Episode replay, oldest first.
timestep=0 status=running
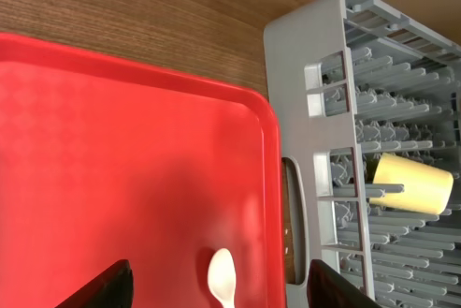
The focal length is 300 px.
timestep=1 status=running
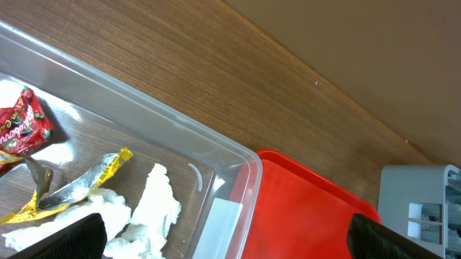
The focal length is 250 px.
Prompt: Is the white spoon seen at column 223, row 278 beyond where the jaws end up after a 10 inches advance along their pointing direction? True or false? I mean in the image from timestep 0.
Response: False.

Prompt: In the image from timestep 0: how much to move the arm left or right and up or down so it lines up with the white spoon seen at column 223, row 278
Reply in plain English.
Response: Move the gripper 0.0 inches right and 6.1 inches down.

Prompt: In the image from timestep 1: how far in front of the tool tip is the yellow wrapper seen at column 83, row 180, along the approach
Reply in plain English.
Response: 4.9 inches along the approach axis.

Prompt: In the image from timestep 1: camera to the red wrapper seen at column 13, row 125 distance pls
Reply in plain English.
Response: Estimated at 9.2 inches.

